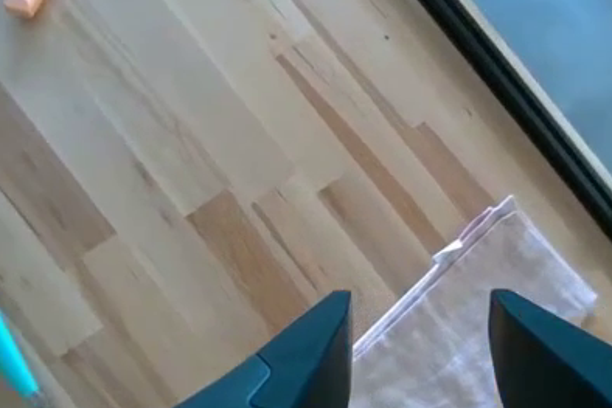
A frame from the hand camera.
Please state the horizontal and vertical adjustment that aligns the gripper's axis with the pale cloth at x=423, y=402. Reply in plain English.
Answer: You'd move 23 mm to the right and 207 mm down.
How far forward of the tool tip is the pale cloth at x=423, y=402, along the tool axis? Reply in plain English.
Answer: 218 mm from the fingertips.
